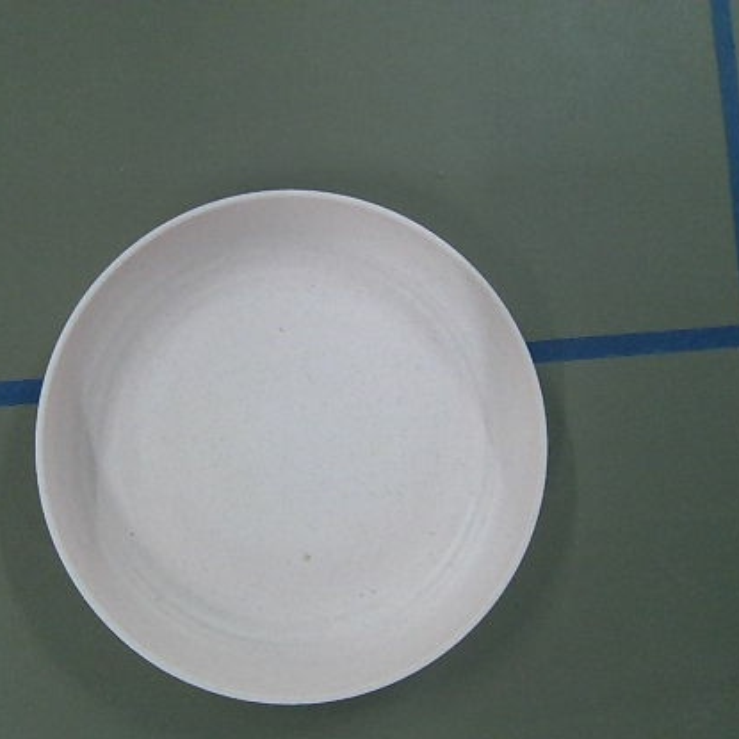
The distance from the camera to the pink plate comes out to 346 mm.
The pink plate is approximately 203 mm in width.
